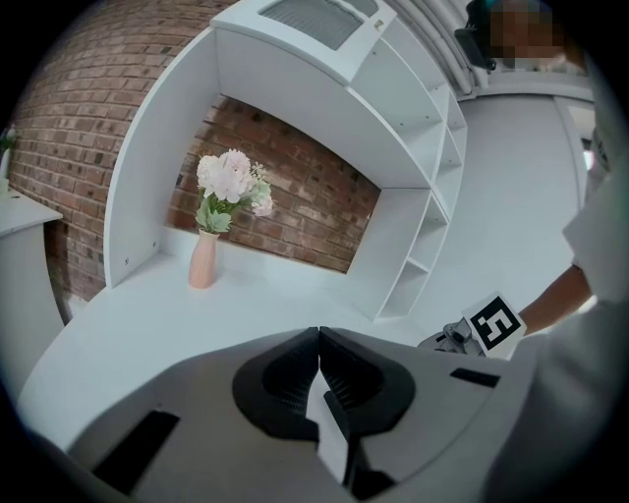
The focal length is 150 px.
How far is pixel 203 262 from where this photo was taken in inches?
10.90

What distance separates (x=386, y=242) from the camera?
1.723ft

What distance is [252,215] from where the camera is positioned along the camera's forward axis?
491mm

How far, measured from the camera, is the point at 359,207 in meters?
0.684

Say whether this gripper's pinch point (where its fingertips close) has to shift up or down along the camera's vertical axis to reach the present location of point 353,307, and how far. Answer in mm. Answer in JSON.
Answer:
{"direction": "down", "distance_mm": 153}

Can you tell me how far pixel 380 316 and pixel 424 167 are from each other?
576mm

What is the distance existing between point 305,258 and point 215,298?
0.402 meters

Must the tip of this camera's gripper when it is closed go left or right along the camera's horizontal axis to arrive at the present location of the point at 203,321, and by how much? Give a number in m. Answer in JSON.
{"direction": "left", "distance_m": 0.207}

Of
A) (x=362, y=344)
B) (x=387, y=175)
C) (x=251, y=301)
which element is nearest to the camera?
(x=362, y=344)

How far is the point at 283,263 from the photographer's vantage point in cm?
51.4

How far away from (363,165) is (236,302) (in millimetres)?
587

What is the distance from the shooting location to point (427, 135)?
0.417 m

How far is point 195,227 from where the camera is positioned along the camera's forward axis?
414mm

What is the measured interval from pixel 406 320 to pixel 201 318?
2.542 ft

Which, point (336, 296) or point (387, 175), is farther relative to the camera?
point (336, 296)

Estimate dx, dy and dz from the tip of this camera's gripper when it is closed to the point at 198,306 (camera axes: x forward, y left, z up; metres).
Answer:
(0.126, 0.240, -0.050)

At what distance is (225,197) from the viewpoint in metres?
0.203

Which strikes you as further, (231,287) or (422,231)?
(422,231)

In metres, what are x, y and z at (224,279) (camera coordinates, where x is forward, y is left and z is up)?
(0.367, 0.254, -0.072)

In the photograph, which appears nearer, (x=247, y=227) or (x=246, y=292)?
(x=246, y=292)

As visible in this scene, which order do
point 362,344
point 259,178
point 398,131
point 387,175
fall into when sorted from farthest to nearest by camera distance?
point 398,131 > point 387,175 > point 259,178 > point 362,344

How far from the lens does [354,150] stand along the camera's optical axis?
1.372 ft

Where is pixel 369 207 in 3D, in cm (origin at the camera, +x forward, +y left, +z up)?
(71.2, -26.1, 23.0)

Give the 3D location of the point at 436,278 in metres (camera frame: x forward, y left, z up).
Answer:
(0.702, -0.673, -0.143)

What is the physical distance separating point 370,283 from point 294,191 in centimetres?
45.0

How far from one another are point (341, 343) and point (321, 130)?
512mm

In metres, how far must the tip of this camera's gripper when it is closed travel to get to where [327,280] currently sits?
0.518
